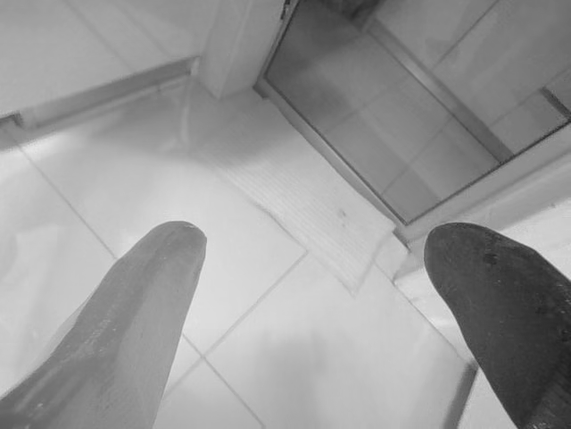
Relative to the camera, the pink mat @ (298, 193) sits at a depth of 39 inches.
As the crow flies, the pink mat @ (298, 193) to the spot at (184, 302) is 35 inches.
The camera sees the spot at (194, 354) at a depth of 29 inches.
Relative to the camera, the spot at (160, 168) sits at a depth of 33 inches.
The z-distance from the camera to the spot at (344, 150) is 47 inches.
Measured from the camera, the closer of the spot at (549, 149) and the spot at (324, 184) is the spot at (549, 149).
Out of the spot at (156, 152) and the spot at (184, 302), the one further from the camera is the spot at (156, 152).
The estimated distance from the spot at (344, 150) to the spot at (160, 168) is 24 inches.
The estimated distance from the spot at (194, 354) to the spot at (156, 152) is 18 inches.
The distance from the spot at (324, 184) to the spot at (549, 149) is 21 inches.
